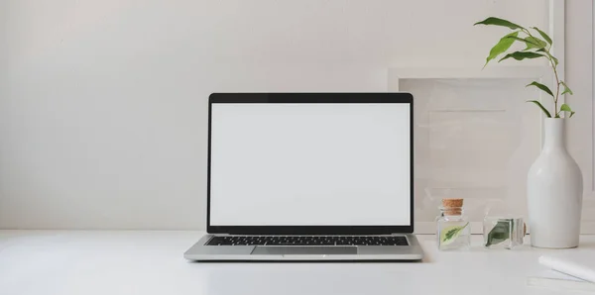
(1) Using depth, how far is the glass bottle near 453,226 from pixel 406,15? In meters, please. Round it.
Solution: Roughly 0.4 metres
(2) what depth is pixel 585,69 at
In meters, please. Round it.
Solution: Roughly 1.4 metres
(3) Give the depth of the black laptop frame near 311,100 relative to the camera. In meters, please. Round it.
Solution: Roughly 1.3 metres
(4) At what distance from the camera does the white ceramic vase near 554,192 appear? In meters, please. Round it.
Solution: Roughly 1.2 metres
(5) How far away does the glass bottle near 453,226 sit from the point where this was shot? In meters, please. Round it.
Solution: Roughly 1.2 metres
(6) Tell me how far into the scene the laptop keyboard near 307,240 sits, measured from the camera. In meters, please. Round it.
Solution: Roughly 1.2 metres
